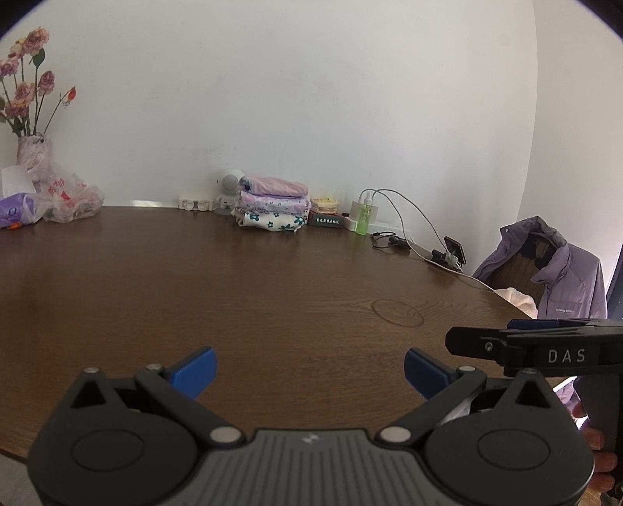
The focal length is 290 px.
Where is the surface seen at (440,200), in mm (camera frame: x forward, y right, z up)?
(1003, 495, 314)

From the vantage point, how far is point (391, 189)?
36.77 inches

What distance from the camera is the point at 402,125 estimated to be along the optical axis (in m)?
0.85

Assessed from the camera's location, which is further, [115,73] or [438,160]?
[438,160]

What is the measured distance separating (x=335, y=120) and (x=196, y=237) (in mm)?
571

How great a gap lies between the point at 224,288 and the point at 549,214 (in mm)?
1393

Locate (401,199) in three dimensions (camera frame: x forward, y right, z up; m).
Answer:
(0.960, 0.315, 0.293)

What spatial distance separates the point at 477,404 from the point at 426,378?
3.3 centimetres

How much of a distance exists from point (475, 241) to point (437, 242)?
0.23m

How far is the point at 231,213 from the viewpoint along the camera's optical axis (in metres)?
0.76

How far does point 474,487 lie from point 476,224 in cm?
129.3

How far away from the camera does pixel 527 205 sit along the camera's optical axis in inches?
42.47

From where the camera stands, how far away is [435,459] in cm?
4.6

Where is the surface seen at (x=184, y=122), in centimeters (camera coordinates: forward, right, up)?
(67.7, -36.2, 45.6)

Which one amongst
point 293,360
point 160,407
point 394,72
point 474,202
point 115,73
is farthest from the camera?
point 474,202

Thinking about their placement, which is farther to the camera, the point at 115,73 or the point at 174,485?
the point at 115,73

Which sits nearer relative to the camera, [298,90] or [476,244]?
[298,90]

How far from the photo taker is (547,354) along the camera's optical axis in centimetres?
11.0

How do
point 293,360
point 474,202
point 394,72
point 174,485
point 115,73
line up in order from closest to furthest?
point 174,485
point 293,360
point 115,73
point 394,72
point 474,202

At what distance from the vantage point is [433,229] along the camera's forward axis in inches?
41.12

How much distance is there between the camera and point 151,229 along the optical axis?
0.53 meters

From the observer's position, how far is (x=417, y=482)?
4.1cm

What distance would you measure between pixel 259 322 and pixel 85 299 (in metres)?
0.21
